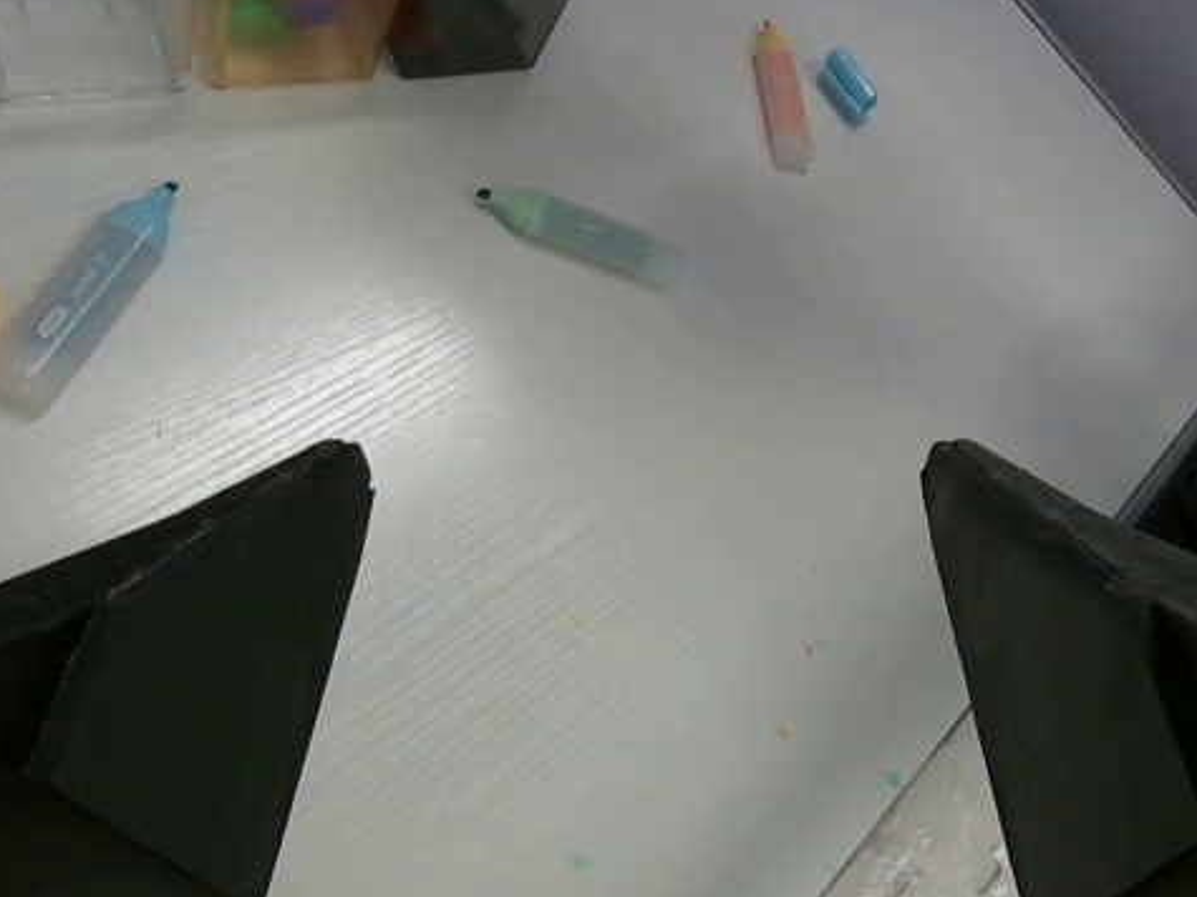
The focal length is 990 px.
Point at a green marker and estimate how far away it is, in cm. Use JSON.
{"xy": [543, 217], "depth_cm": 45.4}
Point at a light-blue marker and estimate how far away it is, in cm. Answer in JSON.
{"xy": [66, 318], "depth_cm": 34.1}
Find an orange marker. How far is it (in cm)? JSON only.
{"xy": [772, 54], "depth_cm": 58.2}
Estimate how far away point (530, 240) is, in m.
0.457
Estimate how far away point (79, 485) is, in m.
0.331
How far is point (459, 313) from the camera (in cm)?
42.4
